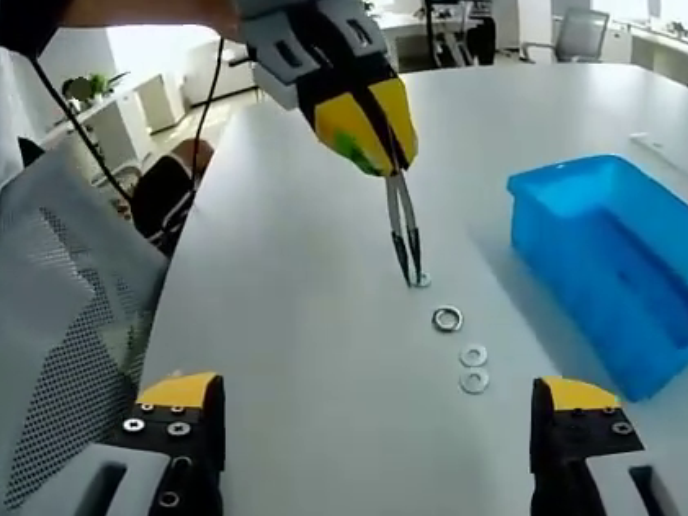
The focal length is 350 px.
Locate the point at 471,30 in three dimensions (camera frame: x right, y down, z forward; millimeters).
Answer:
(824, -1519, 1827)

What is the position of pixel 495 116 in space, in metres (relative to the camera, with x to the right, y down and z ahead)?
(0.210, -0.196, 0.420)

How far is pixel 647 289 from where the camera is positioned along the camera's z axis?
0.170m

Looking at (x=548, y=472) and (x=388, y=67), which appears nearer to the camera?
(x=548, y=472)

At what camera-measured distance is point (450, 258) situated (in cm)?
23.9

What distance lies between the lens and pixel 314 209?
31.8 cm

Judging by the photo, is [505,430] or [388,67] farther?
[388,67]

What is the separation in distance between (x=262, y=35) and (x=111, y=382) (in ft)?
0.840

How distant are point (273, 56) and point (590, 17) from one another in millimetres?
2618

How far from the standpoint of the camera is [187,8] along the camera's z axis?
0.182 meters

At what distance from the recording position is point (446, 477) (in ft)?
0.435

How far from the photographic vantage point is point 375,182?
33.7 cm

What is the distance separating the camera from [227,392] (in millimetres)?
189

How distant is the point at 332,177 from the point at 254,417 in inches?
10.16

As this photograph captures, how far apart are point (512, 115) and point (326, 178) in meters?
0.291

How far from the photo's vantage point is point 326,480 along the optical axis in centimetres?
14.3

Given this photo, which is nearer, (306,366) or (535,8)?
(306,366)

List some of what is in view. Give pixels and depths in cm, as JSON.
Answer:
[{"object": "small silver washer", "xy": [424, 280], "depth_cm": 23.0}]
